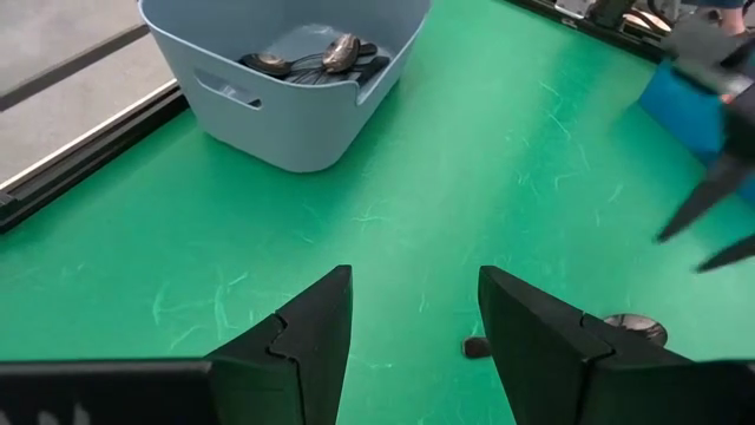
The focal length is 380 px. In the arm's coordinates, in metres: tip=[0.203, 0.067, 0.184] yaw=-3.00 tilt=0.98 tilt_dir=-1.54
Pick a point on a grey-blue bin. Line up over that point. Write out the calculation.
Grey-blue bin: pixel (291, 123)
Going straight down, the gripper lands at: (352, 401)
Offset right in the picture ≈ -0.063 m
Offset up in the picture ≈ 0.183 m
Picture right, in the arm's axes = (cos(yaw), sin(yaw)) = (cos(-3.00), sin(-3.00)) = (-0.990, -0.141)
Picture up, in the arm's axes = (-sin(yaw), cos(yaw)) = (0.141, -0.990)
Move = offset right × picture right + offset up × picture up = -0.063 × (-0.990, -0.141) + 0.183 × (0.141, -0.990) = (0.088, -0.172) m
New position = tip + move = (0.203, 0.067) + (0.088, -0.172) = (0.291, -0.105) m
Length of the move = √(0.088² + (-0.172)²) = 0.193 m
Lined up to begin with (within 0.02 m)? 0.193 ≥ 0.02, so no
